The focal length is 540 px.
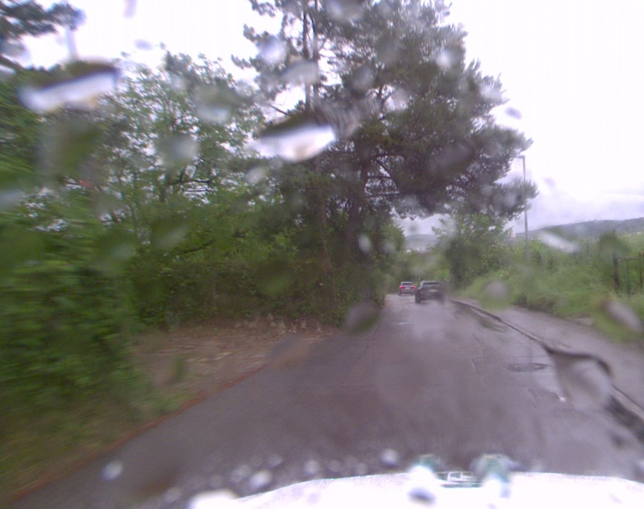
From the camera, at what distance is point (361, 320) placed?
62.7 feet

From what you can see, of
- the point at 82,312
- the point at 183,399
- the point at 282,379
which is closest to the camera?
the point at 82,312

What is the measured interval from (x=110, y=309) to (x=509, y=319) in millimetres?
13386

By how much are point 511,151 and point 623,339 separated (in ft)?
32.9

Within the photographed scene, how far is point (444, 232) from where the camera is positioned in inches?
1761

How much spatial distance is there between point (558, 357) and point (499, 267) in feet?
107

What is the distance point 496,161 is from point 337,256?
7000 millimetres

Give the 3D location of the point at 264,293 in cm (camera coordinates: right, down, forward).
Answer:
(-142, 111, 1606)

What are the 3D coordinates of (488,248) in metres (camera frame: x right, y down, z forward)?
(13.32, -0.47, 40.70)

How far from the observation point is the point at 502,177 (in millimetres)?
17037

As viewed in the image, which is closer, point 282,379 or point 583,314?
point 282,379

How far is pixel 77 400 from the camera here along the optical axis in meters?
5.62

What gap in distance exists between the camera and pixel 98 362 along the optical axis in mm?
5891

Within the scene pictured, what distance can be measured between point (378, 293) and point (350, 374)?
52.8 feet

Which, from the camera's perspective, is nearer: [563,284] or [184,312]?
[184,312]

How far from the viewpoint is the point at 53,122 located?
21.7 ft

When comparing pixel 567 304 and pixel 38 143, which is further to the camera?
pixel 567 304

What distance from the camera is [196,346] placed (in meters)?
13.6

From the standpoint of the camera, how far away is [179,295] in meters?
16.0

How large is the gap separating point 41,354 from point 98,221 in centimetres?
149

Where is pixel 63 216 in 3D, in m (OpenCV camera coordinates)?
(-2.55, -0.38, 6.45)

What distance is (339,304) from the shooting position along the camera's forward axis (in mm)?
16246

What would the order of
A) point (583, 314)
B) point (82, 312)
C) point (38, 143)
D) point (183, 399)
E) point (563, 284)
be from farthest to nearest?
1. point (563, 284)
2. point (583, 314)
3. point (38, 143)
4. point (183, 399)
5. point (82, 312)
